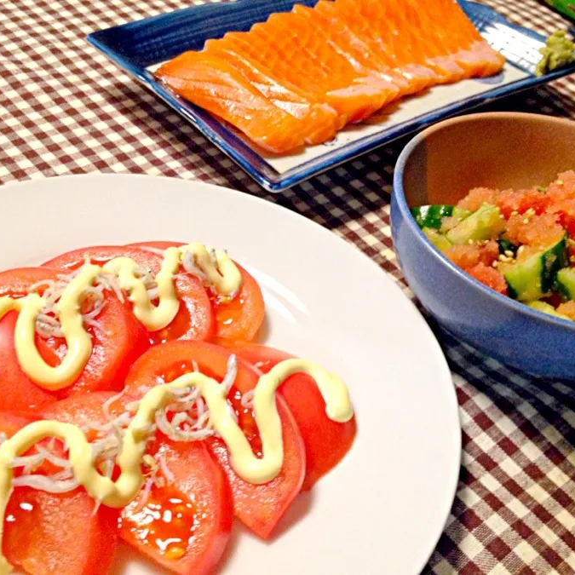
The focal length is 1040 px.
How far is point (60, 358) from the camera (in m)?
0.31
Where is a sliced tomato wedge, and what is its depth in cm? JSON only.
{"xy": [2, 351], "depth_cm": 30.6}
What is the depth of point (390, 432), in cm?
31.4
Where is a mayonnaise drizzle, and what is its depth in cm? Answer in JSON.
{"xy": [71, 318], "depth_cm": 31.2}
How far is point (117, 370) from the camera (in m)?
0.31
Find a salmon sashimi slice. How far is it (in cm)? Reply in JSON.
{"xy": [312, 69], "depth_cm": 46.0}
